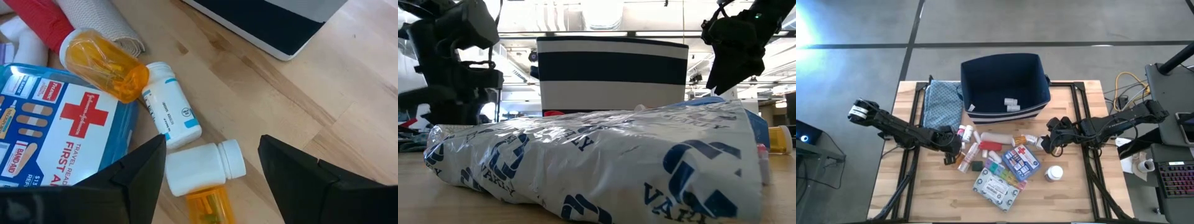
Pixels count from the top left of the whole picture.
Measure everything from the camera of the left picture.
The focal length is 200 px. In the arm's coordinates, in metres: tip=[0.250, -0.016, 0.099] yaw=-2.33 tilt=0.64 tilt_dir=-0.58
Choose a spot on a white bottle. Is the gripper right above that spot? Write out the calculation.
White bottle: at (199, 169)
Spot straight below the gripper: (221, 155)
Gap right in the image ~ -0.020 m
Gap up in the image ~ -0.012 m
Image right, in the arm's axes = (cos(yaw), sin(yaw)) = (cos(-2.33), sin(-2.33)) = (-0.688, -0.725)
Image up, in the arm's axes = (-sin(yaw), cos(yaw)) = (0.725, -0.688)
Move = gap right * image right + gap up * image up = -0.020 * (-0.688, -0.725) + (-0.012) * (0.725, -0.688) = (0.005, 0.023) m
Target = tip + move = (0.250, -0.016) + (0.005, 0.023) = (0.255, 0.007) m
Distance to move = sqrt(0.005**2 + 0.023**2) = 0.024 m
Lined up (within 0.02 m)? 0.024 >= 0.02, so no
